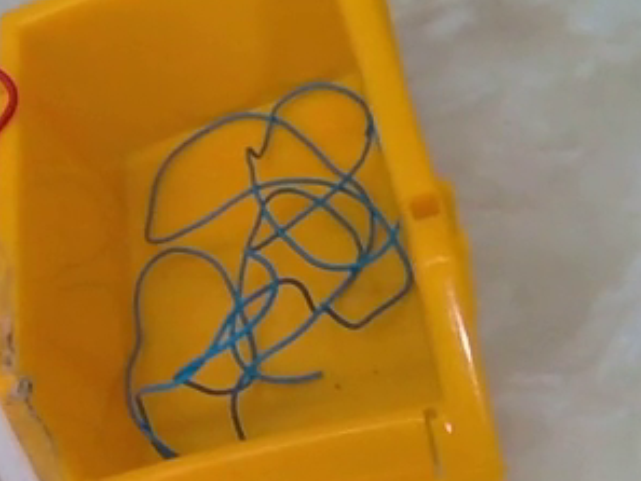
Of the spot at <601, 24> and the yellow bin at <257, 456>, the camera is farther from the spot at <601, 24>.
The camera's distance to the spot at <24, 307> comes out to 22.6 cm.
Looking through the camera, the spot at <415, 300> is about 27.7 cm away.
Comparing how far the spot at <411, 210> and the spot at <614, 464> are from the camera, the nearer is the spot at <411, 210>.
From the viewpoint of this photo, the spot at <402, 356> is 26.9 cm away.
Measured from the camera, the spot at <527, 335> is 26.7 cm away.
